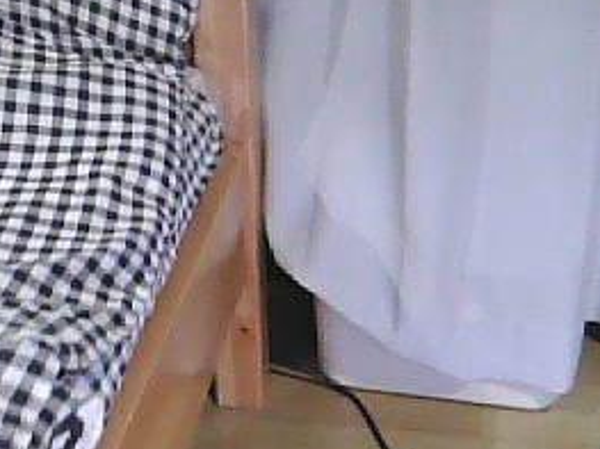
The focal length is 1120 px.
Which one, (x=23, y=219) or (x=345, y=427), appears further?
(x=345, y=427)

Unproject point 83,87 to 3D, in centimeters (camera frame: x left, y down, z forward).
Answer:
(19.7, -12.5, 106.9)

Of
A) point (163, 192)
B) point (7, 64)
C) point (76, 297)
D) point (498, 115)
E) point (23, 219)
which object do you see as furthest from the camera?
point (498, 115)

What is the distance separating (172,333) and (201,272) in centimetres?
11.8

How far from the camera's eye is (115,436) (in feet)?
2.901

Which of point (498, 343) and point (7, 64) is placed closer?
point (7, 64)

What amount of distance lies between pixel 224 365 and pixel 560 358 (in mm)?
438

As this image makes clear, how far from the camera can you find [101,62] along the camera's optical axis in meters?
1.113

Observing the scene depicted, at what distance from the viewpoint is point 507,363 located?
1.454m

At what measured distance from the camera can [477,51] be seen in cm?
129.3

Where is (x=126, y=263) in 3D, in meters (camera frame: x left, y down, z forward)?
(0.136, 0.031, 0.908)

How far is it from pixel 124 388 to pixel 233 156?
1.346ft

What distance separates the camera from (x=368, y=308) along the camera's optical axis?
1.394m

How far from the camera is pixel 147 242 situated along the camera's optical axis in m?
0.942

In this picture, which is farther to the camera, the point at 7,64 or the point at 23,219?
the point at 7,64

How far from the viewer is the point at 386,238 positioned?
137.3 centimetres

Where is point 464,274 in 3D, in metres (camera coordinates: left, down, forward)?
(-0.205, 0.063, 1.393)

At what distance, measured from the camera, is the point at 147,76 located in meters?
1.110

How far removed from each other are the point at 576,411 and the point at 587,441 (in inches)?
2.35

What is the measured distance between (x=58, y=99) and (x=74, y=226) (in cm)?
17.5

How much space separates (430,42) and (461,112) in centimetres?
9.9

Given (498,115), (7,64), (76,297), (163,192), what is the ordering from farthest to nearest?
(498,115) > (7,64) > (163,192) > (76,297)

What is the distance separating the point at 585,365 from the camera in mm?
1609
